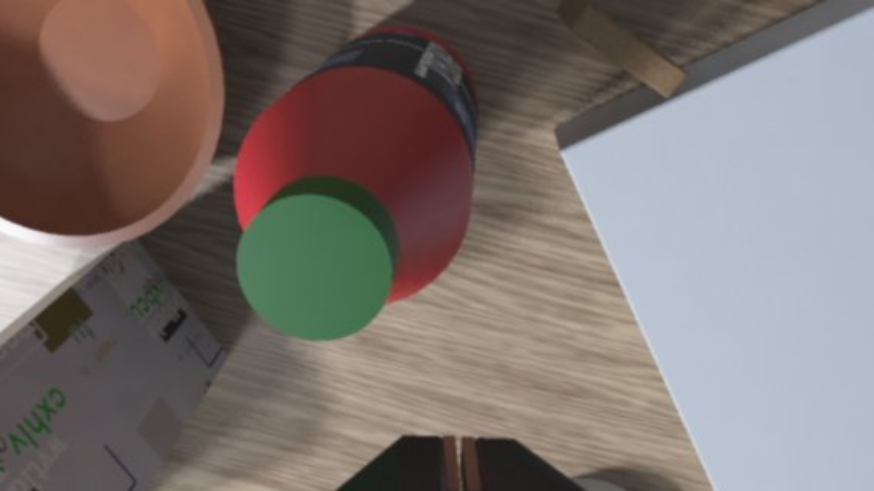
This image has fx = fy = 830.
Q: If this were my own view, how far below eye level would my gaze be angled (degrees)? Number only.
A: 69
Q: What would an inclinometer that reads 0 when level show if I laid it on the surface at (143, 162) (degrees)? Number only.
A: 46
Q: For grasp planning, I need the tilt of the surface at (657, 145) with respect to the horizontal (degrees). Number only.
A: 0
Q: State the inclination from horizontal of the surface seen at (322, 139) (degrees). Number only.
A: 62
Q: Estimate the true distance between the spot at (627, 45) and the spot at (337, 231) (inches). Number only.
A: 4
